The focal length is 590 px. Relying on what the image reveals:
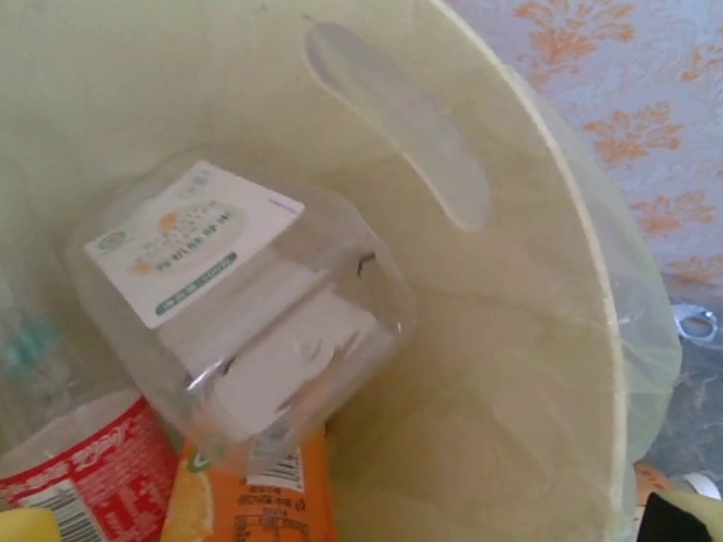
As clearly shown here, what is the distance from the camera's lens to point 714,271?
0.482 meters

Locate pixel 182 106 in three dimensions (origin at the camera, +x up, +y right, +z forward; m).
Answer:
(0.064, -0.070, 0.231)

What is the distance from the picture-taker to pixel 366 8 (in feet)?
0.578

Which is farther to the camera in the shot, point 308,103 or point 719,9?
point 719,9

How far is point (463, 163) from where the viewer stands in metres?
0.176

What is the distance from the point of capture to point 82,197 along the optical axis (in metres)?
0.244

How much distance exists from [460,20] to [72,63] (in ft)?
0.455

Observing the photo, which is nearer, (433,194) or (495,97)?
(495,97)

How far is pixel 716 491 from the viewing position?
390mm

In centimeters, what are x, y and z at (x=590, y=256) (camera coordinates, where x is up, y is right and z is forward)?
(0.3, 5.4, 14.0)

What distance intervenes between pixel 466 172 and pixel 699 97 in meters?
0.223

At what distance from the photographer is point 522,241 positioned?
0.161m

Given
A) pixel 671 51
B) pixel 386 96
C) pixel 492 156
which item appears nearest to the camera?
pixel 492 156

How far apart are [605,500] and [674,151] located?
30.3 centimetres

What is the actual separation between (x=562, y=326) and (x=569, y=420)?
0.023m

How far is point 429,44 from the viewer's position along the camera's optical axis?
0.170 meters

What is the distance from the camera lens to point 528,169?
0.156 m

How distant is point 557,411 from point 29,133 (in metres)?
0.210

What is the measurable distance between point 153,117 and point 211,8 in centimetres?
5.4

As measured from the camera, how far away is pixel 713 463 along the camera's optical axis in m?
0.452

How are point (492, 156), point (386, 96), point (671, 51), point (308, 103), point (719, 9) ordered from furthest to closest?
point (671, 51)
point (719, 9)
point (308, 103)
point (386, 96)
point (492, 156)

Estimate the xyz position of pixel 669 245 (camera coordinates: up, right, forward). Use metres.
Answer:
(0.019, 0.235, 0.457)

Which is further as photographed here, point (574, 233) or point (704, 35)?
point (704, 35)
